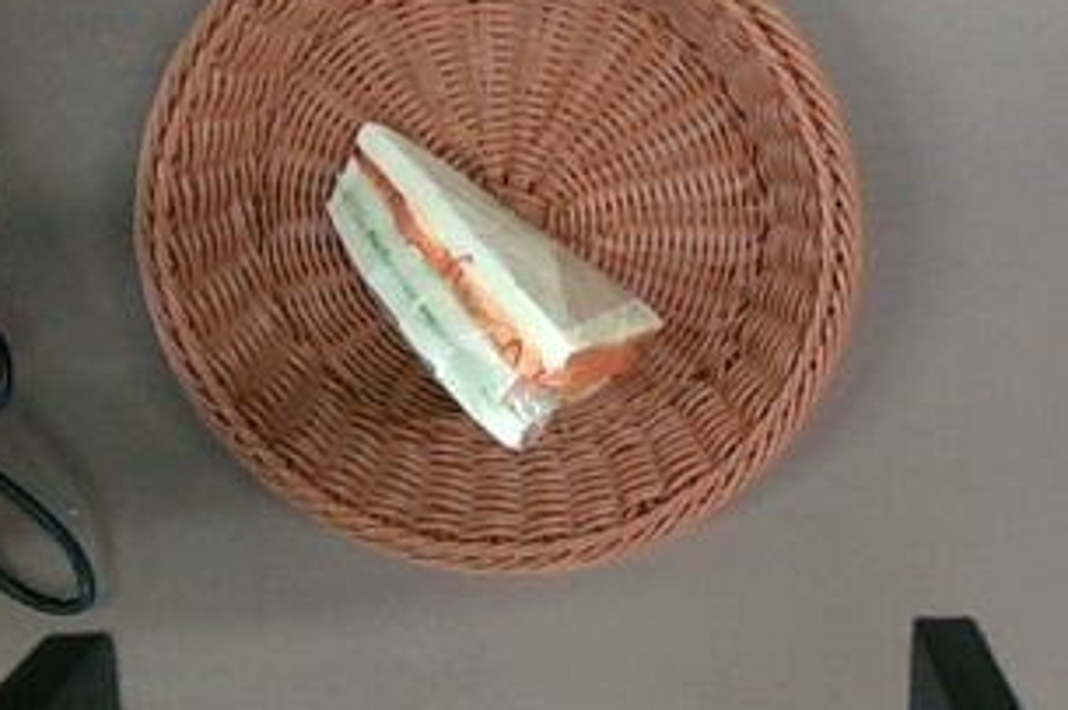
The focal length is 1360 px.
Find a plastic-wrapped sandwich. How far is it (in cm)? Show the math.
Location: (509, 316)
Edge pixels: (421, 355), (517, 217)
Apparent span = √((517 − 421)² + (355 − 217)²) = 168 px
True span ≈ 6.7 cm
Distance = focal length × true span ÷ apparent span = 1360 × 6.7 ÷ 168 = 54.2 cm
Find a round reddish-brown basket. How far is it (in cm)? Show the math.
Location: (530, 22)
Edge pixels: (138, 220), (859, 220)
Apparent span = 859 − 138 = 721 px
True span ≈ 29.2 cm
Distance = focal length × true span ÷ apparent span = 1360 × 29.2 ÷ 721 = 55.1 cm
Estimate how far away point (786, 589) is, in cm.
65.2
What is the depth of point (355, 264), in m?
0.591
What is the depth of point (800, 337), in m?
0.569
